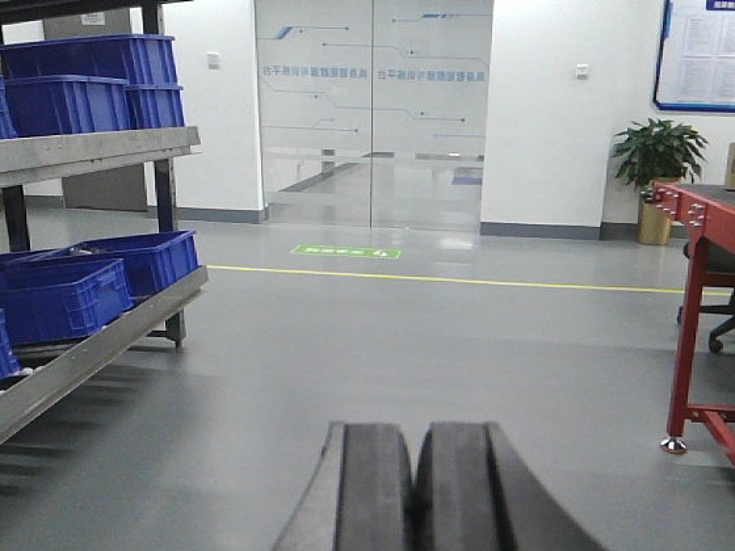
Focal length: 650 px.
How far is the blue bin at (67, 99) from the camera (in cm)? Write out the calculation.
Real span ≈ 14.6 cm
Opposite edges: (66, 74), (70, 133)
Apparent span = sqrt((70 - 66)^2 + (133 - 74)^2) = 59 px
Depth = focal length * real span / apparent span = 650 * 14.6 / 59 = 160.8 cm
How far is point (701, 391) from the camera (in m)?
2.44
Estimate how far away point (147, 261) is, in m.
2.21
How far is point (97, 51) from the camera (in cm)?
205.8
